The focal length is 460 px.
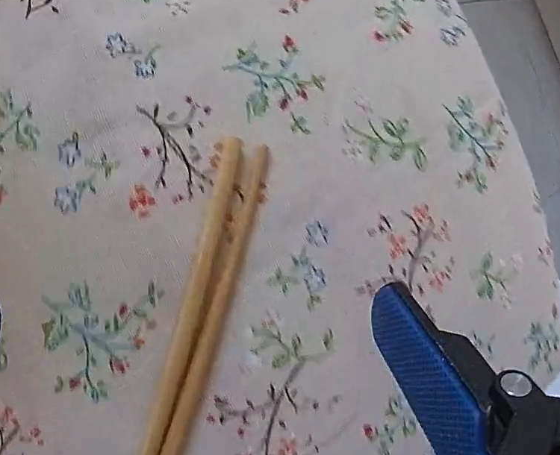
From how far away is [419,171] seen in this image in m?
0.211

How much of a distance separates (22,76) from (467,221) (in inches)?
8.50

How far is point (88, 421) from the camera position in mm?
164

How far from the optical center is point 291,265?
0.626 ft

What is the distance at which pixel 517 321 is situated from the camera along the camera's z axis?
0.235m

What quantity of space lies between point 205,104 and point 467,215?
0.140 meters

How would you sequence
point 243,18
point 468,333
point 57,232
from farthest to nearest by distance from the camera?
point 468,333
point 243,18
point 57,232

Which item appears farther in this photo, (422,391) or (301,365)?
(301,365)

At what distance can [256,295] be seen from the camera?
0.186m

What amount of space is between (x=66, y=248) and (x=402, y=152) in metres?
0.152

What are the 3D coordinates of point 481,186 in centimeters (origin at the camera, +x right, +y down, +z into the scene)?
(10.6, -1.8, 22.4)

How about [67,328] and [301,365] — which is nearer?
[67,328]

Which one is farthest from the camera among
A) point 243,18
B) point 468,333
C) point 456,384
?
point 468,333

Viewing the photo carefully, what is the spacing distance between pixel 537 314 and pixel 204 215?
0.667ft

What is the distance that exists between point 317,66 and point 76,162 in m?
0.111

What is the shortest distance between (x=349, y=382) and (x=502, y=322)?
0.098m

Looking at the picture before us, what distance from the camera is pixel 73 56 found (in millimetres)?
161

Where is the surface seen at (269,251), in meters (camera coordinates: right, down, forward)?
(-0.004, 0.010, 0.188)

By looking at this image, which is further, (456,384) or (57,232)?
(57,232)

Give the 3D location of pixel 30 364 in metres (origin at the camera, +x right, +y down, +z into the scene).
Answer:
(-0.094, 0.057, 0.157)

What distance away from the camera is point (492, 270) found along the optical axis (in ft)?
0.744

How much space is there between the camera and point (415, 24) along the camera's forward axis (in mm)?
214

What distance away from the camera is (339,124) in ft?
0.650
